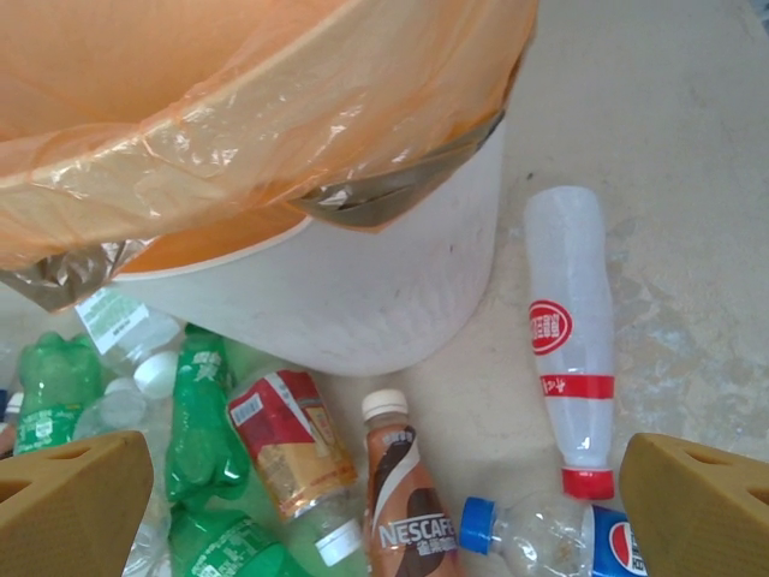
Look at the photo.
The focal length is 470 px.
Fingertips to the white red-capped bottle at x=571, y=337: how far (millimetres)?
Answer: 238 millimetres
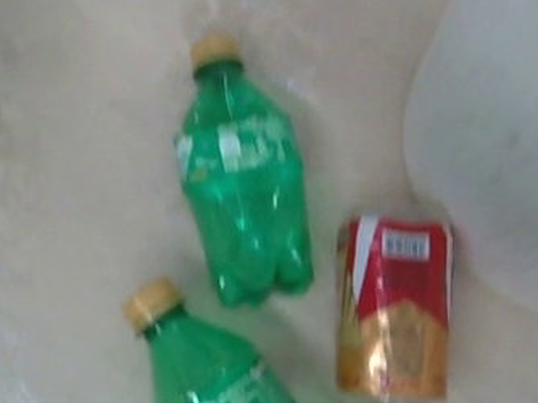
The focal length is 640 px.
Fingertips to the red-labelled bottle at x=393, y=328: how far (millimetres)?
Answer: 233 millimetres
